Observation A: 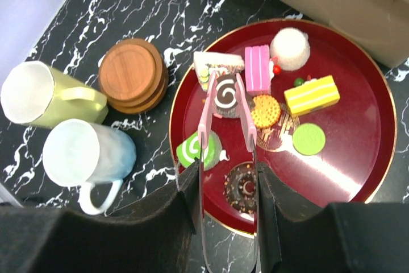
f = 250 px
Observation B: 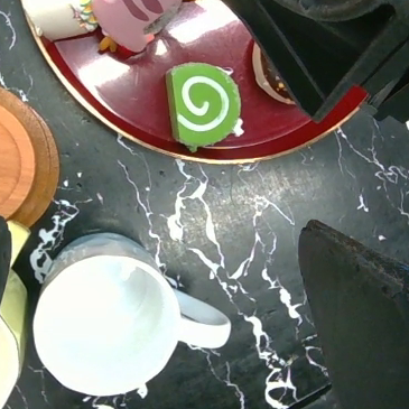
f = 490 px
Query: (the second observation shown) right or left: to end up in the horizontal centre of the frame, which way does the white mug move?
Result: right
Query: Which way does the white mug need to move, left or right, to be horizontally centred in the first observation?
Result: right
